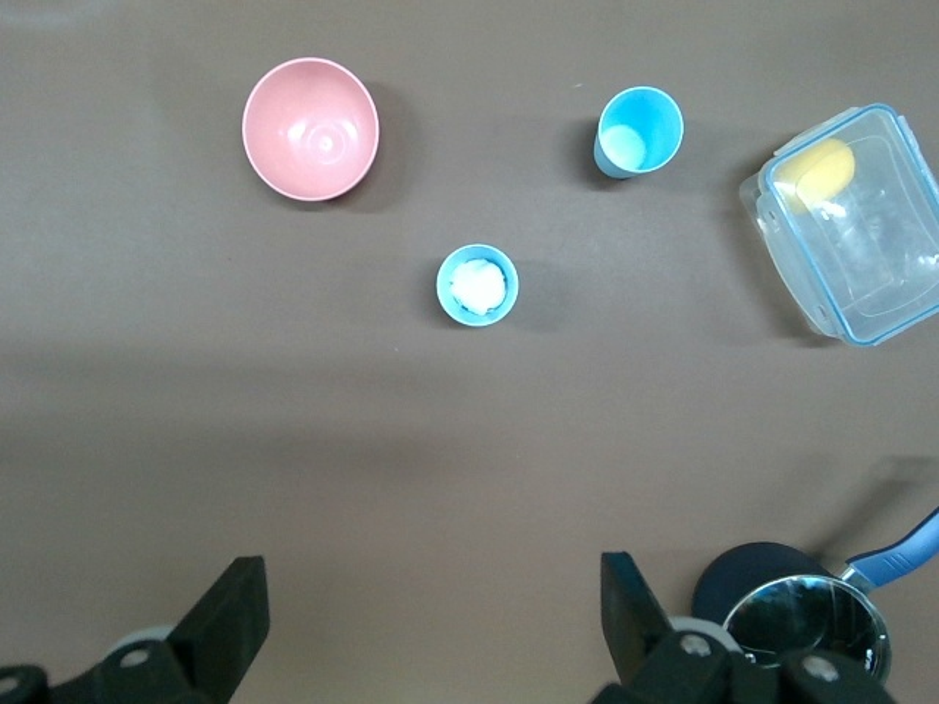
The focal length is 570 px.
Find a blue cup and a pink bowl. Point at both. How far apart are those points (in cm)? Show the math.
Blue cup: at (640, 131), depth ≈ 57.4 cm
Pink bowl: at (311, 116), depth ≈ 58.1 cm
Offset across the image ≈ 33.6 cm
Depth offset = 58.1 - 57.4 = 0.7 cm
Distance = √(offset across the image² + depth offset²) = √(33.6² + 0.7²) = 33.6 cm
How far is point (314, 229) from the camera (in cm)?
60.9
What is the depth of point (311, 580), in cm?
65.5
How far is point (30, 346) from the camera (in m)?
0.635
